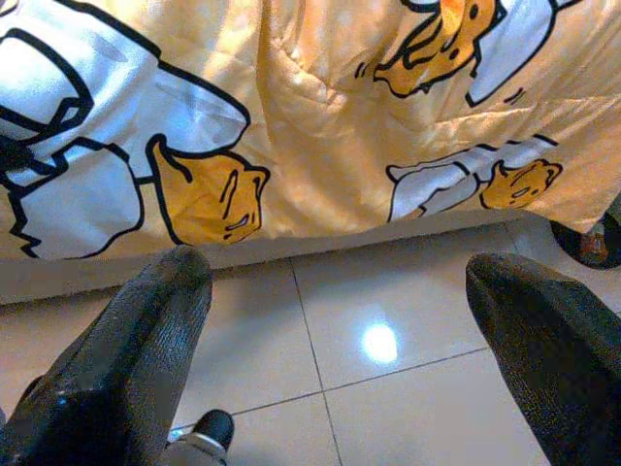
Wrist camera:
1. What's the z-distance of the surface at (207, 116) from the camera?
About 319 millimeters.
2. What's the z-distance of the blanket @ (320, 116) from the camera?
About 388 millimeters.
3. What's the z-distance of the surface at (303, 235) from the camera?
About 539 millimeters.
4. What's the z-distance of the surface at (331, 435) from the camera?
About 675 millimeters.
